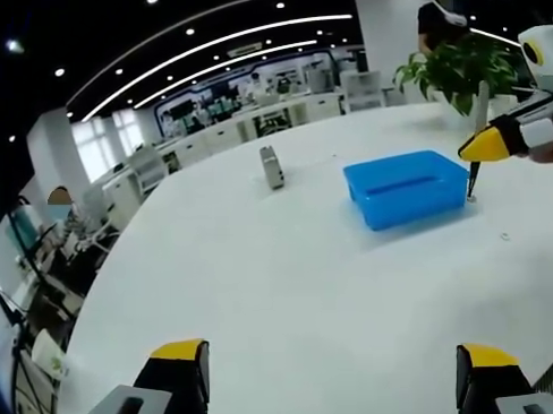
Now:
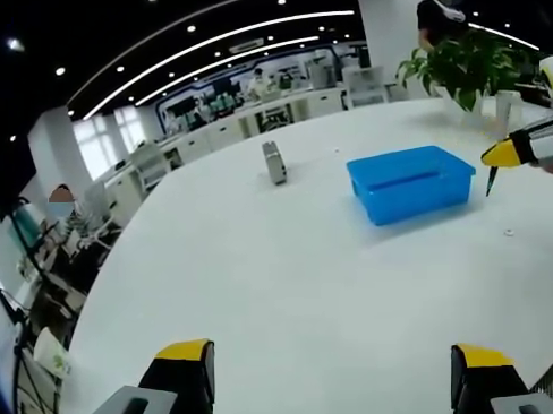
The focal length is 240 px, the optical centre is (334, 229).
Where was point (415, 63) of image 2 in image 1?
[412, 68]
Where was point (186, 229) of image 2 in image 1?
[183, 233]
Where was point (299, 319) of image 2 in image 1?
[296, 324]
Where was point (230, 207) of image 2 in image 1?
[227, 211]
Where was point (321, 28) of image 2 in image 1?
[319, 32]
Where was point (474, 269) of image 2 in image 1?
[470, 274]
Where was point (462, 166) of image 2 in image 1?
[458, 171]
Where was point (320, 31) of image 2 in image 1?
[318, 35]
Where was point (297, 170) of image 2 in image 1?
[294, 175]
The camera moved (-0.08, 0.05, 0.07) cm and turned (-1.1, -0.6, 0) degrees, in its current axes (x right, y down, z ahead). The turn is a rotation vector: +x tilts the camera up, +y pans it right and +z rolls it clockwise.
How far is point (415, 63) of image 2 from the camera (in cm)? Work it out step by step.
In image 1: (412, 68)
Lens distortion: too large to triangulate
Depth: about 58.5 cm
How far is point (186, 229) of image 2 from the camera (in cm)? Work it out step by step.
In image 1: (183, 233)
Lens distortion: too large to triangulate
Depth: about 41.8 cm
